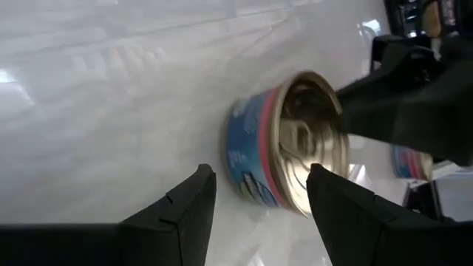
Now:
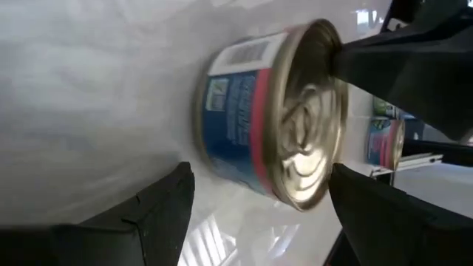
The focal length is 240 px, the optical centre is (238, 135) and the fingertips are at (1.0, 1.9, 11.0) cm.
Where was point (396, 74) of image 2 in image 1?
[392, 122]
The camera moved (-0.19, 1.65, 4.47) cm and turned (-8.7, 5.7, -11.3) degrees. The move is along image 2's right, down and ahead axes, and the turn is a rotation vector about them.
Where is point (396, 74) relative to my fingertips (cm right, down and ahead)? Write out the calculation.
Match in image 1: (392, 122)
Lens distortion: small
Without the rotation = (392, 122) rotated by (8.7, -5.7, 11.3) degrees = (365, 114)
Disparity in y = 114 - 74 = 40 px
Pixels from centre = 114 - 135 = -21 px
Depth = (focal length * move down - pixels from centre * move ahead) / disparity = (240 * 1.65 - (-21) * 4.47) / 40 = (396 - (-93.87)) / 40 = 489.87 / 40 = 12.2 cm
Right of the camera = (x - centre x) * depth / focal length = (396 - 238) * 12.2 / 240 = 8.0 cm
Down from the camera = (y - centre y) * depth / focal length = (74 - 135) * 12.2 / 240 = -3.1 cm
Offset = (right, down, depth) - fingertips = (8.0, -3.1, 12.2) - (1.0, 1.9, 11.0) = (7.0, -5.0, 1.2) cm
Between the fingers? no
